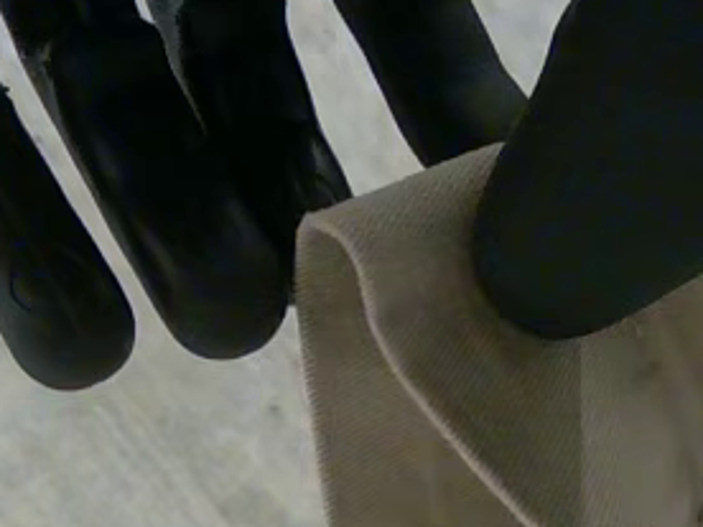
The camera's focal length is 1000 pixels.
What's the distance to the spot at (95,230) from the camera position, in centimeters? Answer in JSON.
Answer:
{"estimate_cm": 77.9}
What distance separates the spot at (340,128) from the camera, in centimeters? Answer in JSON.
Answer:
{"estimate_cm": 87.6}
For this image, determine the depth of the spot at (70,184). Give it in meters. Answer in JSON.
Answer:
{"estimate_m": 0.779}
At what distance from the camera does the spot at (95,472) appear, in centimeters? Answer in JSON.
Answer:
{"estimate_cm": 74.6}
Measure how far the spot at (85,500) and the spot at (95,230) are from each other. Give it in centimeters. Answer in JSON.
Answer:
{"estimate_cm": 20.8}
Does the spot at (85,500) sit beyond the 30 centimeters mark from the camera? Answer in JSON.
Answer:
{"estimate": true}
